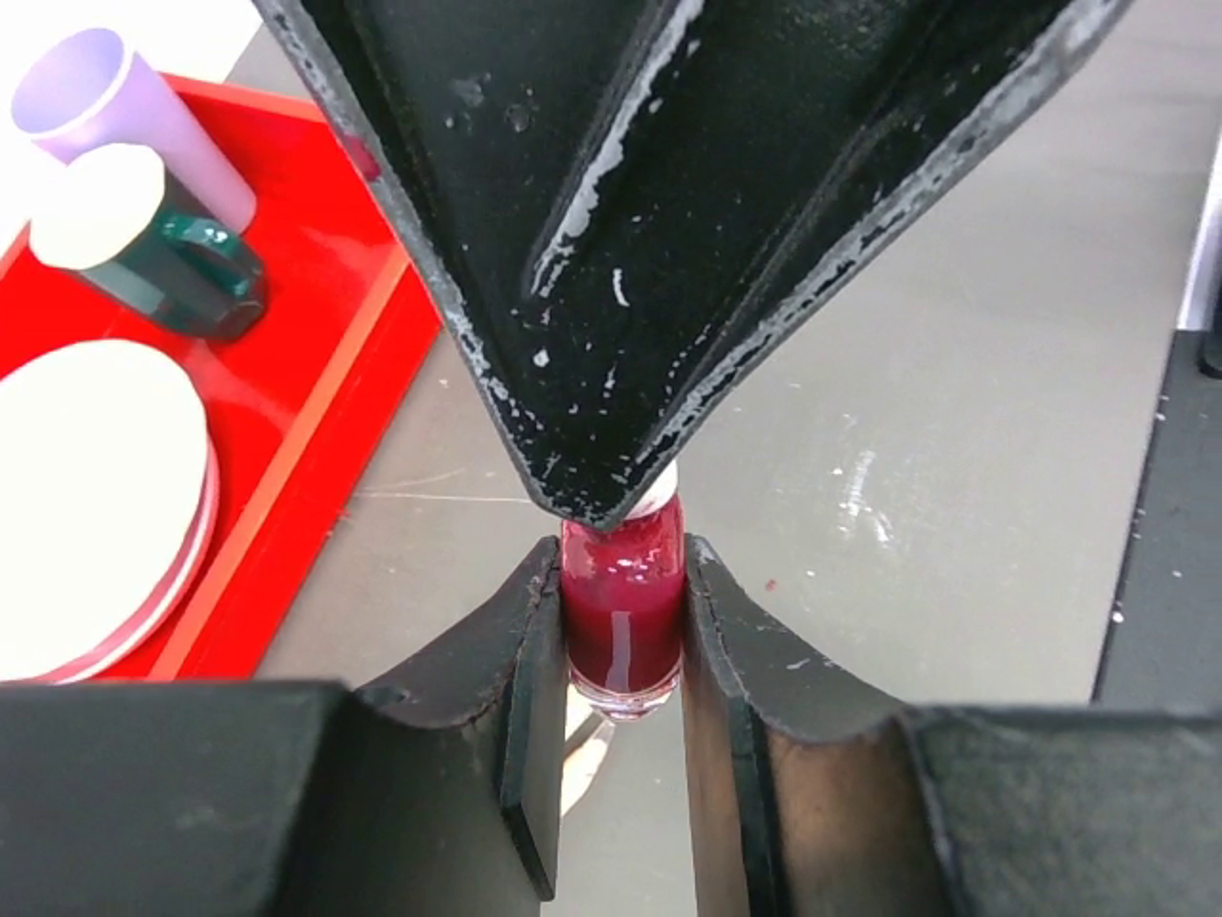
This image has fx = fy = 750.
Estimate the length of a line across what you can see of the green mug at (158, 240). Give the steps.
Physical span ≈ 7.8 cm
Edges: (125, 304), (186, 189)
Span in the image = √((186 − 125)² + (304 − 189)²) = 130 px
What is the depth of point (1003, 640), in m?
0.341
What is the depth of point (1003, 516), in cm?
35.9
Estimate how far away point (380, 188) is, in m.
0.068
